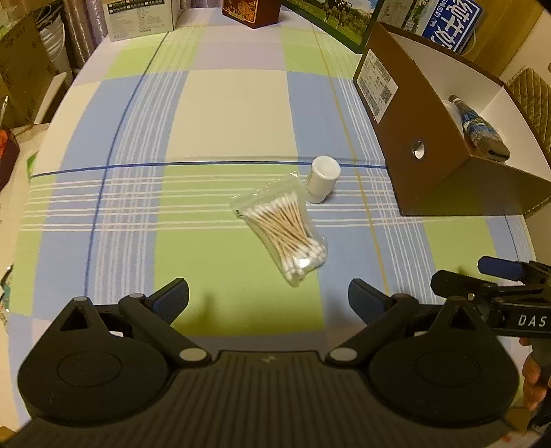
Give me the depth of the checked cloth at <220, 113>. Round it. Don't use digits.
Answer: twenty-nine centimetres
Quick one: depth of the small white bottle at <322, 179>? Round it. Don't use digits.
Answer: twenty-two centimetres
Say the depth of the surface at <334, 77>. Round it. Don't use digits.
Answer: thirty-five centimetres
Along the viewing direction, how far away is the surface at <318, 193>? Round it. Don't use digits.
Answer: twenty-four centimetres
How far into the scene is the surface at <485, 215>, counting from the camera? Round it. Don't use digits.
Answer: twenty-nine centimetres
